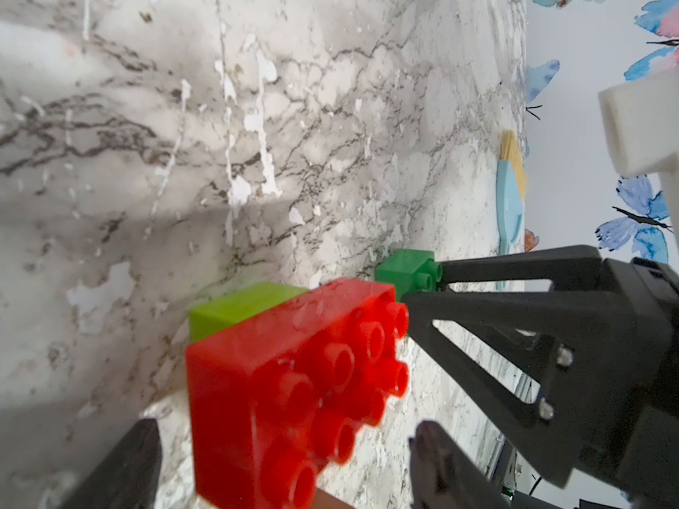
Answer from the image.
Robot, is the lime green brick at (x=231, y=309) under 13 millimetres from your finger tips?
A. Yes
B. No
B.
